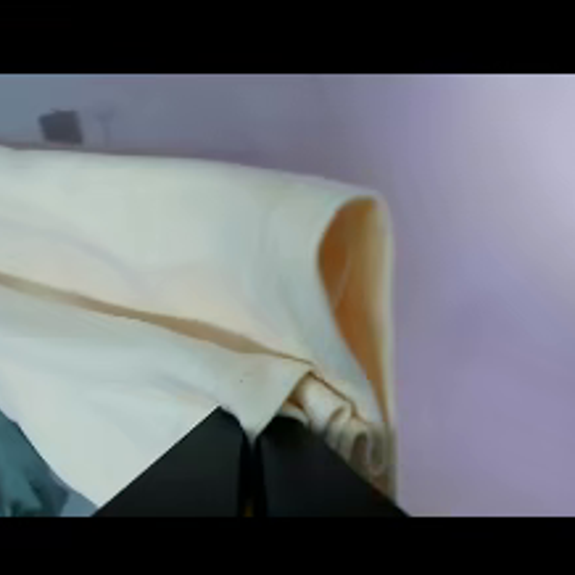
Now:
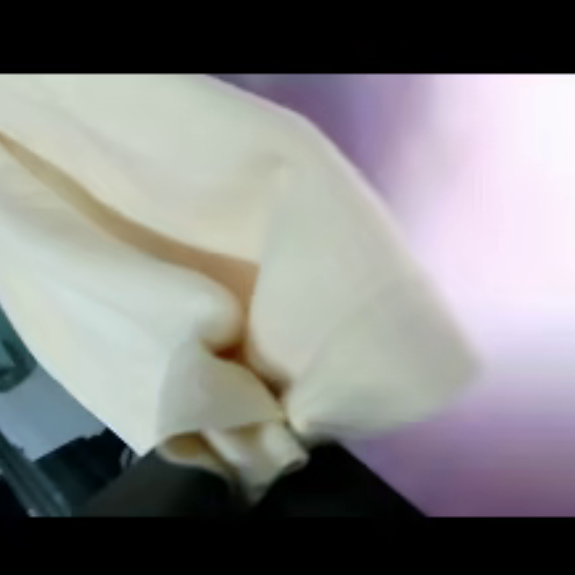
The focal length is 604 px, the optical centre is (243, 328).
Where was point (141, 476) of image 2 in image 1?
on the gripper
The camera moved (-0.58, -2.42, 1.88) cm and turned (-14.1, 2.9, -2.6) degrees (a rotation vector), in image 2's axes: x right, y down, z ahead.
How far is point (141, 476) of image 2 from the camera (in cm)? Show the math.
Same point in image 1: it moves with the camera, so can't triangulate
Estimated depth ≈ 12.1 cm
